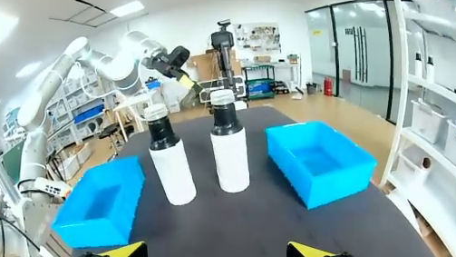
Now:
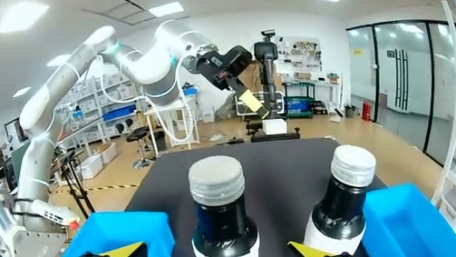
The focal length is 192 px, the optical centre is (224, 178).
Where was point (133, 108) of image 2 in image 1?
[101, 107]
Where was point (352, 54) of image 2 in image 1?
[311, 34]
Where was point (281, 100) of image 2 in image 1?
[242, 84]
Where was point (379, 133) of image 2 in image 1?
[341, 106]
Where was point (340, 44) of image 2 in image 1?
[299, 27]
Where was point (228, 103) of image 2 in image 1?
[191, 93]
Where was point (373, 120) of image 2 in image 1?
[335, 94]
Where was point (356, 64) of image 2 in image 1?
[316, 44]
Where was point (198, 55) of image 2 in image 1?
[152, 57]
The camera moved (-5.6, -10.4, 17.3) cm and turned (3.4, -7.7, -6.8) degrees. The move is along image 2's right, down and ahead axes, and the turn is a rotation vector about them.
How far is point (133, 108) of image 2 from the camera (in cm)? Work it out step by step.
In image 1: (101, 107)
Lens distortion: too large to triangulate
Depth by eye ≈ 369.6 cm
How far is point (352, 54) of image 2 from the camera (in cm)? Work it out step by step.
In image 1: (311, 34)
Lens distortion: too large to triangulate
Depth by eye ≈ 324.6 cm
